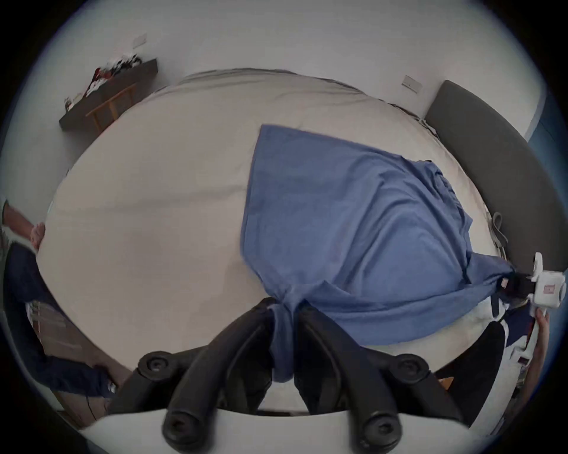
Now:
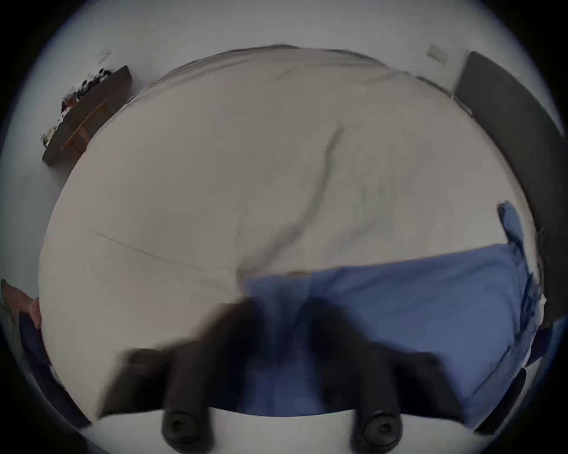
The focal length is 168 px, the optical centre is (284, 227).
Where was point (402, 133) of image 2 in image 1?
[339, 130]
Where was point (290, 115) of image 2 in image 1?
[278, 119]
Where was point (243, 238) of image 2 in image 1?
[254, 153]
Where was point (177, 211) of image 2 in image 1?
[224, 144]
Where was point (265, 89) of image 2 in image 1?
[267, 104]
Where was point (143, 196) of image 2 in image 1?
[201, 139]
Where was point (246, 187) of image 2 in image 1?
[256, 140]
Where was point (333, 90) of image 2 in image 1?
[306, 108]
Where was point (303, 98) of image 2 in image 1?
[287, 112]
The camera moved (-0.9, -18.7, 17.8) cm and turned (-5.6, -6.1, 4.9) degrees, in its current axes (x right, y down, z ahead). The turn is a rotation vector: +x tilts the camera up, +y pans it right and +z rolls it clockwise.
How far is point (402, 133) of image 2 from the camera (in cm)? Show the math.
In image 1: (339, 130)
Lens distortion: too large to triangulate
Depth ≈ 19.5 cm
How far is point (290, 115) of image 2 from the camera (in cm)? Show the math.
In image 1: (278, 119)
Lens distortion: too large to triangulate
Depth ≈ 20.0 cm
